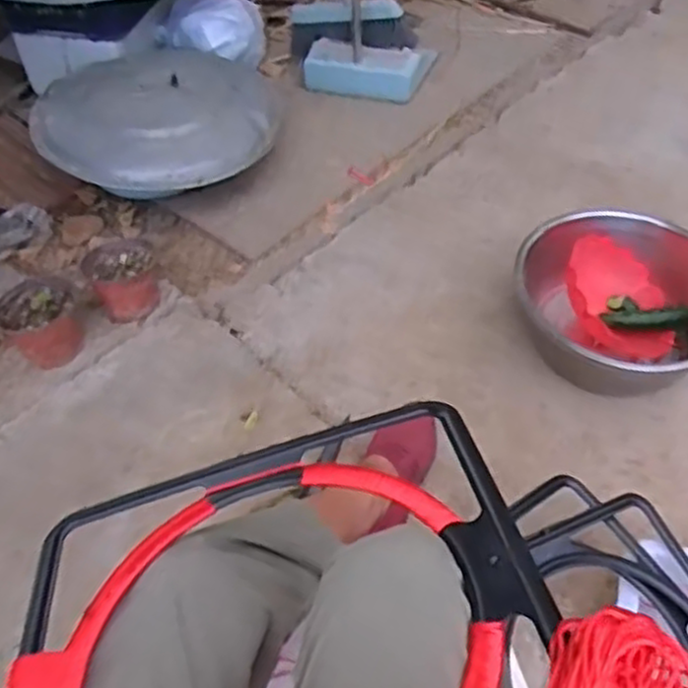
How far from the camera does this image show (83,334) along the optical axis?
118.1 cm

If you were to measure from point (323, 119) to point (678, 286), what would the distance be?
77.5 centimetres

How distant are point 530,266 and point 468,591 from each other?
759 millimetres

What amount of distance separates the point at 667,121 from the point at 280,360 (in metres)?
0.952

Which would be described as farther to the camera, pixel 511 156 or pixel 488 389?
pixel 511 156

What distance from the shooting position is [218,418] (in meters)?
1.078

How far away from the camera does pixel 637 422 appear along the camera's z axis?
1050 mm

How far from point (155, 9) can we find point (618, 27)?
44.39 inches

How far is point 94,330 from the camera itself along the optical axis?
119.2 cm

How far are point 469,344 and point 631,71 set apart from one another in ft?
2.960

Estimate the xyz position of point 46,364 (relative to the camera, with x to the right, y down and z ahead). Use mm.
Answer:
(-449, 29, 1144)

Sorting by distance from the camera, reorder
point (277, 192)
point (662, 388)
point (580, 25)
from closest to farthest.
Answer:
1. point (662, 388)
2. point (277, 192)
3. point (580, 25)

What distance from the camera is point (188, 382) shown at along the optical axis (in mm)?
1105

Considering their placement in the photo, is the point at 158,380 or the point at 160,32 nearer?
the point at 158,380

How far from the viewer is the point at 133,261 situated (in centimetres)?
121.4

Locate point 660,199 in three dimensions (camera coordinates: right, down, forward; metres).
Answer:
(0.598, -0.272, 1.365)

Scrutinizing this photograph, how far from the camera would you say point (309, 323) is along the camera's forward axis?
1181 millimetres

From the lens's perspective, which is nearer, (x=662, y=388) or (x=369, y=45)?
(x=662, y=388)

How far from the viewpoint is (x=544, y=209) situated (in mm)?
1356

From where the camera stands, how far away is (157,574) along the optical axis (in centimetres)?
52.5

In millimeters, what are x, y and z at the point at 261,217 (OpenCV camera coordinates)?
(-154, -238, 1387)

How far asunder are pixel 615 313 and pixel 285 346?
0.509m

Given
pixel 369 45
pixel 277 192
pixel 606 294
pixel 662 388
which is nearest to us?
pixel 662 388
